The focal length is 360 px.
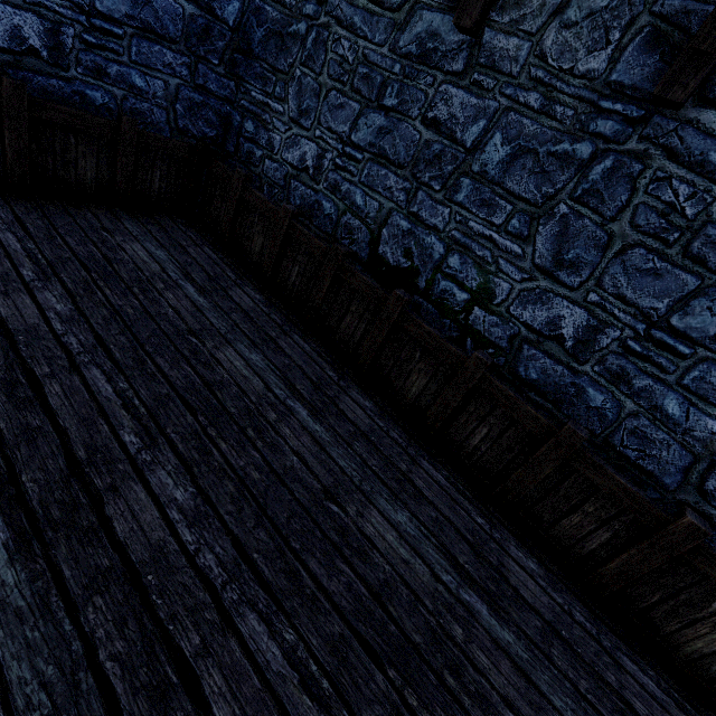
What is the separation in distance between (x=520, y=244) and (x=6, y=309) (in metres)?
4.18

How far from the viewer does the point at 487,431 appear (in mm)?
3367

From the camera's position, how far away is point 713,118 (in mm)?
2373

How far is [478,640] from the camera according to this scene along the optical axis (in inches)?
90.5

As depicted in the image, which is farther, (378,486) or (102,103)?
(102,103)

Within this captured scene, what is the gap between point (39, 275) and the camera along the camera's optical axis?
313cm

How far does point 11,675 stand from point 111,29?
534cm

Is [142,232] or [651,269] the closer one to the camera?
[651,269]

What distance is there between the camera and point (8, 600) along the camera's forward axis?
1535 millimetres

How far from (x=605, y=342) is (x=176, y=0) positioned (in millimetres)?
5618

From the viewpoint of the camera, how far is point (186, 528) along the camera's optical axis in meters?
2.06

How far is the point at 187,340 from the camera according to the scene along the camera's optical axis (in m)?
3.31

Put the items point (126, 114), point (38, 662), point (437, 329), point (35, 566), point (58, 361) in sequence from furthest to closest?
point (126, 114), point (437, 329), point (58, 361), point (35, 566), point (38, 662)

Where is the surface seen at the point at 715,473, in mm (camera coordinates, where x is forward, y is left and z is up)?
(2682, -2677, -867)

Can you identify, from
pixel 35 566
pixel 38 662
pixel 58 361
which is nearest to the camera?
pixel 38 662

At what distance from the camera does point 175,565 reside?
6.23 feet

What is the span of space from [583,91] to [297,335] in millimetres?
3360

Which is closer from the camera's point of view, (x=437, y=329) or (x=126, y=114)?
(x=437, y=329)

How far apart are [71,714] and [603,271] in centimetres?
399

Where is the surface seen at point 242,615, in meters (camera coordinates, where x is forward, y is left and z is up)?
(1.85, 0.60, -1.34)

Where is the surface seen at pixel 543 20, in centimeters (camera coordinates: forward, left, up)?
(282, -146, 265)

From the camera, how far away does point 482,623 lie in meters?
2.41

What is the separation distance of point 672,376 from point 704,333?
360mm
